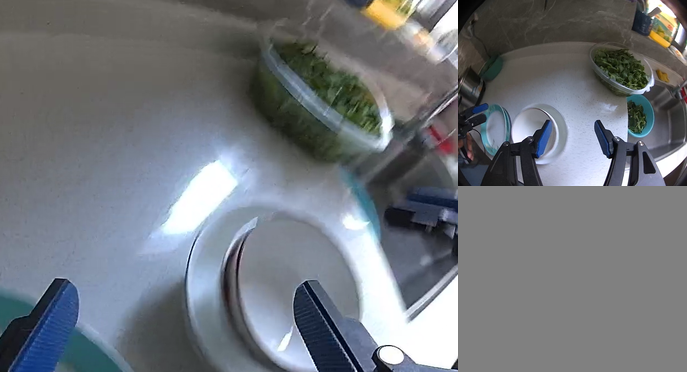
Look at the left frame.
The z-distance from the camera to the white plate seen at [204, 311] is 20.9 centimeters.
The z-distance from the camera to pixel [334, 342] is 8.7 centimeters.
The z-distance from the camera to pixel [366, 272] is 42.9 centimeters.
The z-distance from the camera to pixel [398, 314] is 42.3 centimeters.
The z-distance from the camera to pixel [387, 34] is 66.7 centimeters.
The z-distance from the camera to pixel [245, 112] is 46.2 centimeters.
